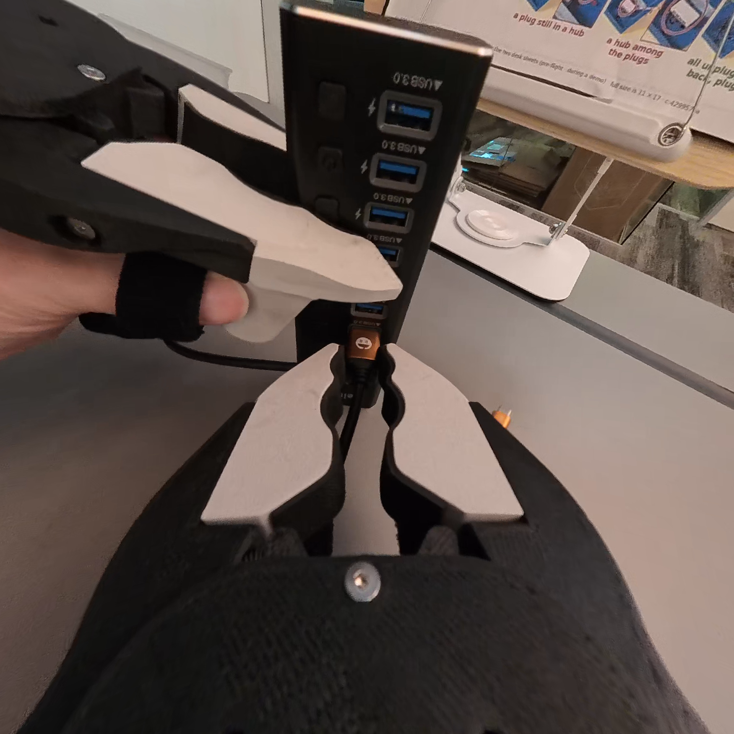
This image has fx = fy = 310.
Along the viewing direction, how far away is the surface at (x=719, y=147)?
19 centimeters
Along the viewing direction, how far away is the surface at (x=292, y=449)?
8 centimeters
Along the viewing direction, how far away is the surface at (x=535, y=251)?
36 centimeters
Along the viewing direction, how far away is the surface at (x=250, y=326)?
12 centimeters
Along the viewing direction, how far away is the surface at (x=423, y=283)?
29 centimeters
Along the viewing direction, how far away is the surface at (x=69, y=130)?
7 centimeters
